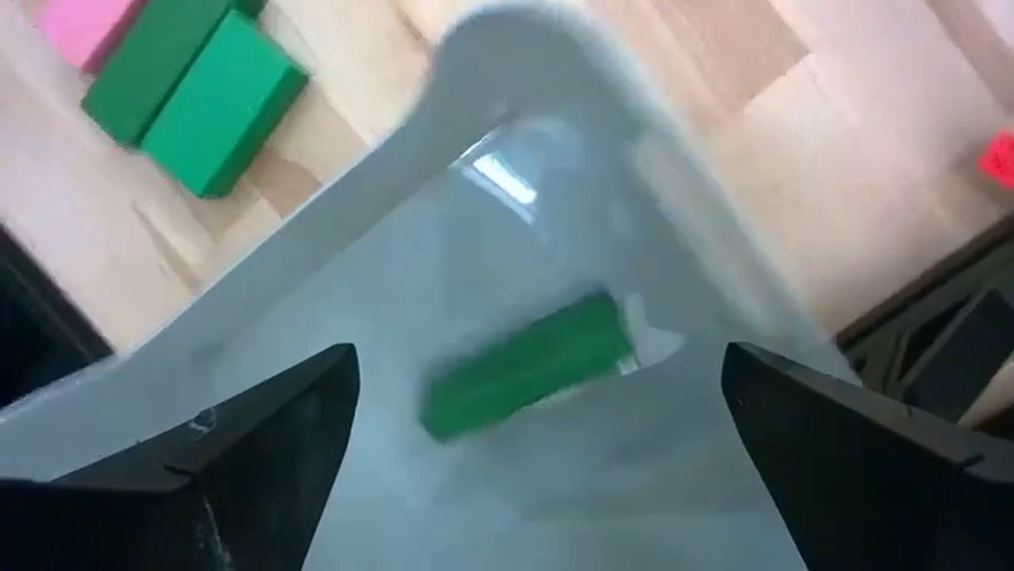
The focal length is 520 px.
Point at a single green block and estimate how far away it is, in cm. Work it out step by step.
Location: (523, 365)
Opposite edges: (422, 423), (625, 321)
Apparent size = √((625 - 422)² + (423 - 321)²) = 227 px
Real size ≈ 7.9 cm
Depth = focal length · real size / apparent size = 520 · 7.9 / 227 = 18.1 cm
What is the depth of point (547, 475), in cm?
19.5
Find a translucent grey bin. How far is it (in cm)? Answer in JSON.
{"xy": [539, 206], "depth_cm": 18.3}
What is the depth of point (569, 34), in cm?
17.3
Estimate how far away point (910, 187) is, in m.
0.167
